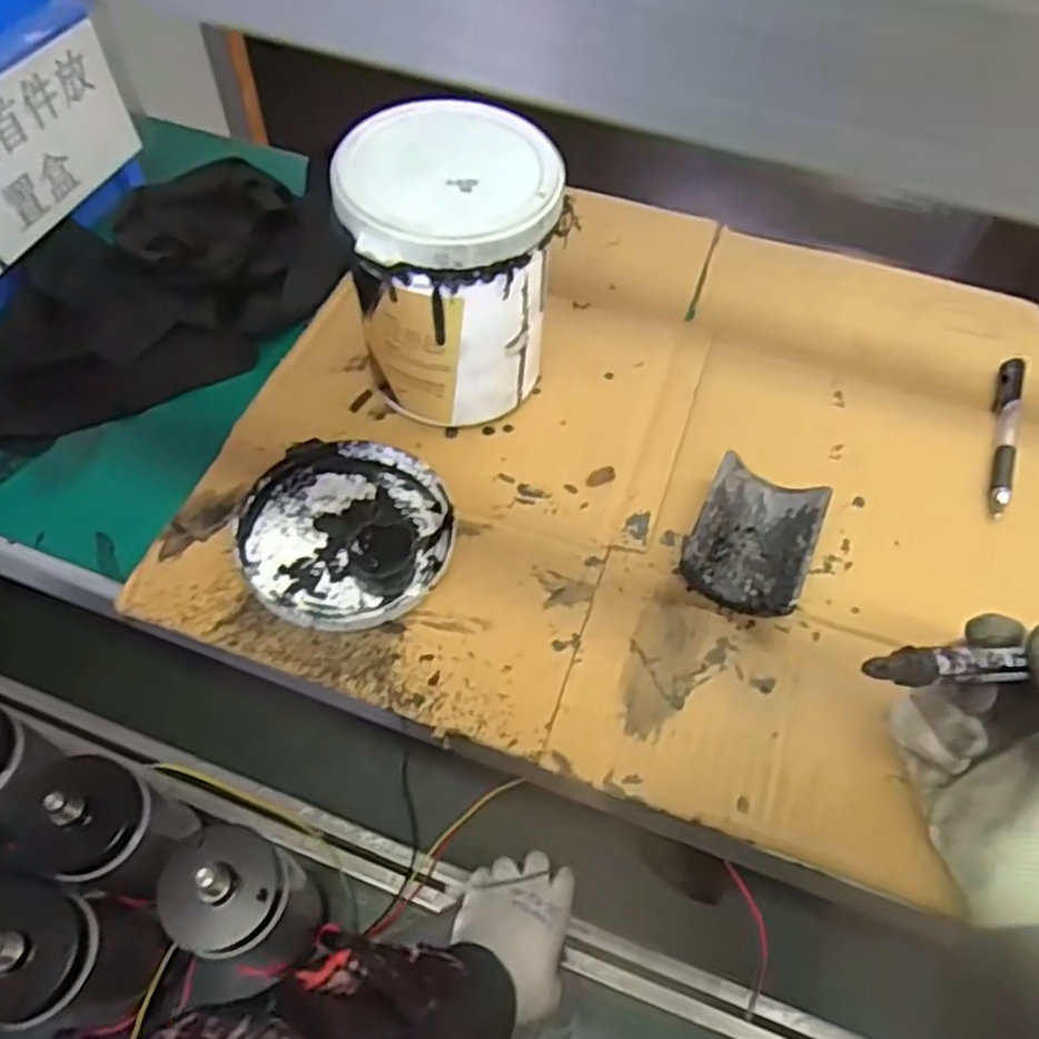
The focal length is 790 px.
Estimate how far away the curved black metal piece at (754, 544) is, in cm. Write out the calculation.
Edges: (773, 483), (727, 608)
Physical span parallel to the image plane ≈ 7.5 cm
Span in pixels = √((773 - 727)² + (608 - 483)²) = 133 px
Distance = focal length · physical span / span in pixels = 790 · 7.5 / 133 = 44.5 cm
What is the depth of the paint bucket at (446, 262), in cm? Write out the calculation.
Edges: (442, 97), (442, 427)
Physical span parallel to the image plane ≈ 19.2 cm
Span in pixels = 427 - 97 = 330 px
Distance = focal length · physical span / span in pixels = 790 · 19.2 / 330 = 46.0 cm
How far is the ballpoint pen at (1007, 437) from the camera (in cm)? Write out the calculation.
Edges: (1011, 358), (995, 516)
Physical span parallel to the image plane ≈ 10.2 cm
Span in pixels = √((1011 - 995)² + (516 - 358)²) = 159 px
Distance = focal length · physical span / span in pixels = 790 · 10.2 / 159 = 50.7 cm
